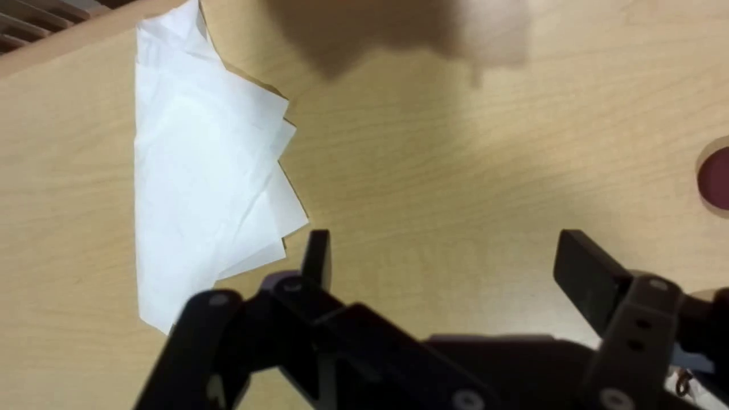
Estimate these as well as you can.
Input: Need depth of point (x=561, y=63) from the camera. Roughly is fine.
Output: Approximately 27 cm.
Input: So how far away from us is the paper towel located at (x=199, y=170) in this picture? Roughly is fine.
Output: Approximately 35 cm.
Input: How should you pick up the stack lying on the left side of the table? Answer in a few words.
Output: Pinch an edge gently, avoid tearing.
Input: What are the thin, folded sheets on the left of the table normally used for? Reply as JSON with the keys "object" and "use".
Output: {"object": "paper napkins or towels", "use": "wiping hands, mouths or spills"}
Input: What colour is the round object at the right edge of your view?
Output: It is dark red, close to maroon.
